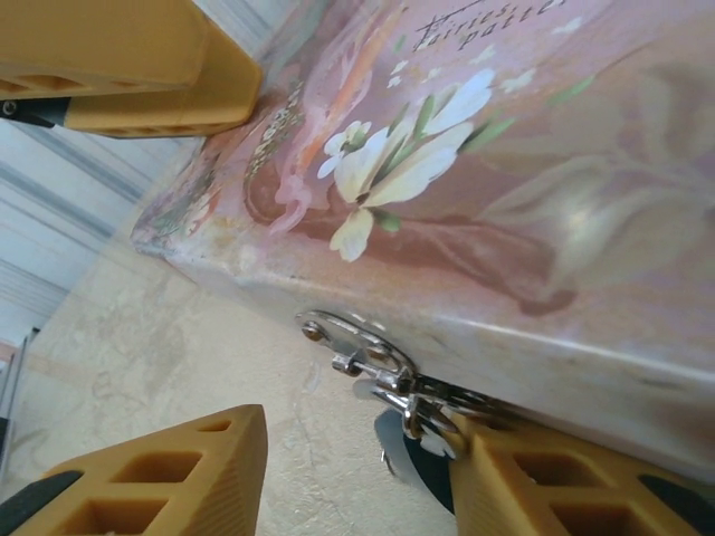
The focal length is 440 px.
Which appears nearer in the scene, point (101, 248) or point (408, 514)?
point (408, 514)

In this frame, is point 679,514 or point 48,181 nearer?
point 679,514

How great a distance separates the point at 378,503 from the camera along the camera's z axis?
0.421ft

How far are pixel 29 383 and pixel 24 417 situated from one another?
71 millimetres

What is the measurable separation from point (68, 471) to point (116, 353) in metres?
0.325

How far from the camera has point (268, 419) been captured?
0.087 metres

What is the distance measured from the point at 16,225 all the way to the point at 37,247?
0.128ft

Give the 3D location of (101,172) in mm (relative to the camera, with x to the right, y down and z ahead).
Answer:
(-384, -140, 643)

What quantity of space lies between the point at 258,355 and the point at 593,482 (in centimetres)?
17.1

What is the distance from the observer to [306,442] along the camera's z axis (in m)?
0.160

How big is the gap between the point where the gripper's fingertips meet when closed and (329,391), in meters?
0.075

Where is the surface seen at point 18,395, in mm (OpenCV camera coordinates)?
(-394, 149, 499)

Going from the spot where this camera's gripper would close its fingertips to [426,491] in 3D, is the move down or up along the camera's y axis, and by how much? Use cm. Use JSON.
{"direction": "down", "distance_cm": 2.7}

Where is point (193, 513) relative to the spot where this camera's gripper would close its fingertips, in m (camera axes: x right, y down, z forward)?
(-0.022, -0.004, -0.038)

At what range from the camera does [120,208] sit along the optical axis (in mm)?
667

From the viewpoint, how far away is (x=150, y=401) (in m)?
0.266

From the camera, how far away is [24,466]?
1.184ft

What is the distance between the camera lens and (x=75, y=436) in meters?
0.319

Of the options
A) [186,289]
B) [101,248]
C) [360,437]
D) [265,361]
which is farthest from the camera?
[101,248]

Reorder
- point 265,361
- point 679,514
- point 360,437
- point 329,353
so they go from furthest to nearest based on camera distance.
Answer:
point 265,361 → point 329,353 → point 360,437 → point 679,514

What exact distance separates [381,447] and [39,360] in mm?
553

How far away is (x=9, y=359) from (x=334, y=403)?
2.285ft

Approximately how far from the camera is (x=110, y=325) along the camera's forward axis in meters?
0.402

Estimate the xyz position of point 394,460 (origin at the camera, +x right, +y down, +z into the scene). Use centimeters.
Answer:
(1.1, 5.8, 13.0)

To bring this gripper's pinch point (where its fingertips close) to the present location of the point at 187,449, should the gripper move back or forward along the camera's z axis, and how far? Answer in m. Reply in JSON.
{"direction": "back", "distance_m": 0.021}

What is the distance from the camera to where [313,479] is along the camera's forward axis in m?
0.149

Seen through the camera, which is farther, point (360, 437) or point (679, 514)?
point (360, 437)
